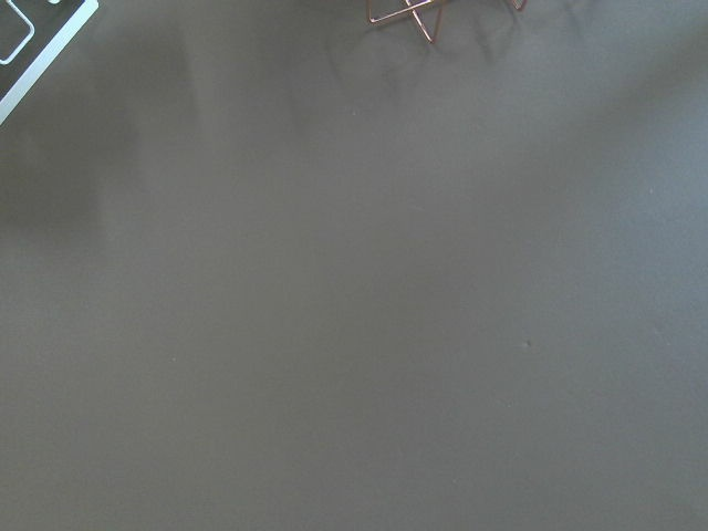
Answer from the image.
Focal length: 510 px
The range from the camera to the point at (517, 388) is 38 centimeters.
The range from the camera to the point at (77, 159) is 43 centimeters.
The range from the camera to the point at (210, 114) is 44 centimeters.
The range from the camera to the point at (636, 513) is 36 centimeters.
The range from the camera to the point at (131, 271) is 40 centimeters.
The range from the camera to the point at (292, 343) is 39 centimeters.
